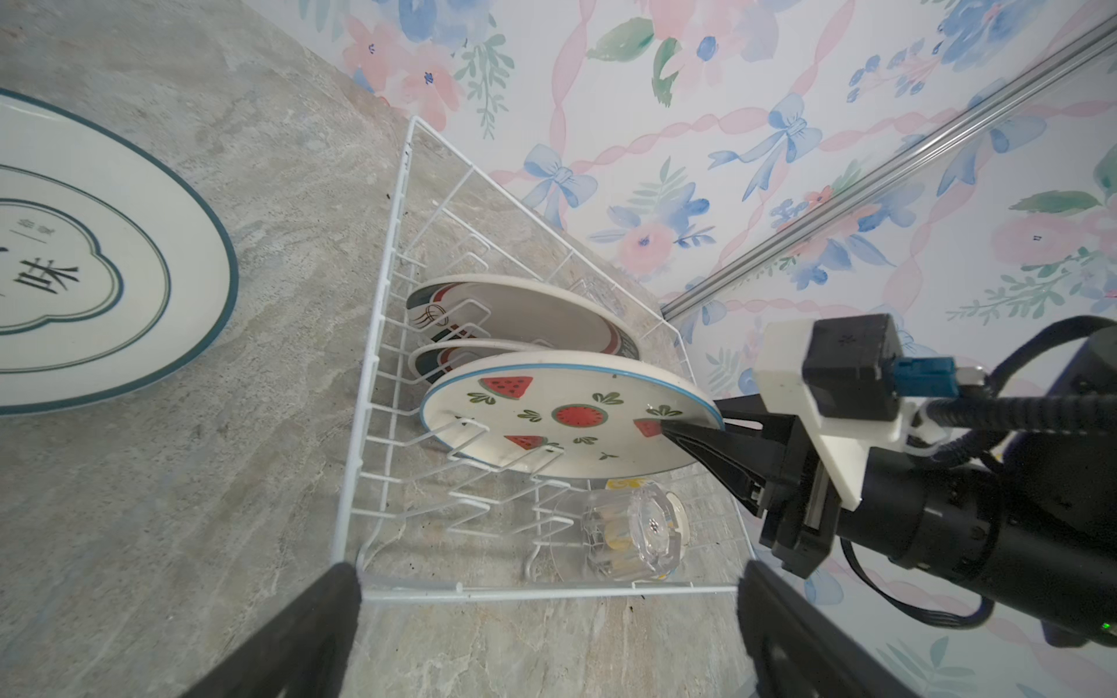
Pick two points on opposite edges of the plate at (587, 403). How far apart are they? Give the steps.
Real span ≈ 18.8 cm
Edge pixels: (422, 402), (723, 426)
Span in the image = √((723 − 422)² + (426 − 402)²) = 302 px
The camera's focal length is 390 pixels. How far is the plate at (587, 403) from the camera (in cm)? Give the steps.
Depth = focal length × real span / span in the image = 390 × 18.8 / 302 = 24.3 cm
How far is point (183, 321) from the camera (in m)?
0.233
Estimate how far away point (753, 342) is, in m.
0.896
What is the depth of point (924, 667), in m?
0.602
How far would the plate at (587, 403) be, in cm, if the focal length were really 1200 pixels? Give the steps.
Depth = focal length × real span / span in the image = 1200 × 18.8 / 302 = 74.7 cm
